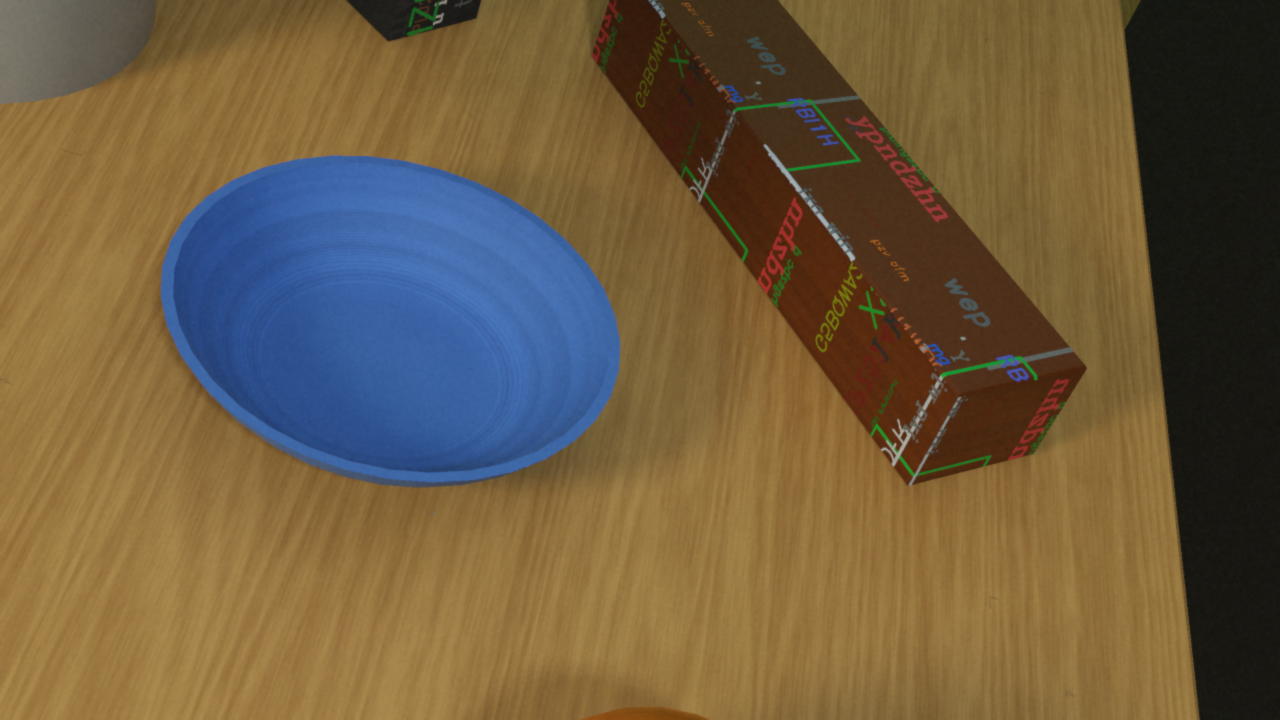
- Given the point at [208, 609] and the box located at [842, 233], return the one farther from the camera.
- the box located at [842, 233]
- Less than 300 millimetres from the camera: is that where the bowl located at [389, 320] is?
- no
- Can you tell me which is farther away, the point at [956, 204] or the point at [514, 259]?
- the point at [956, 204]
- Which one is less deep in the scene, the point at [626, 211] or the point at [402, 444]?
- the point at [402, 444]
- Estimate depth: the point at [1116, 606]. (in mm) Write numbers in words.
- five hundred twenty-four millimetres
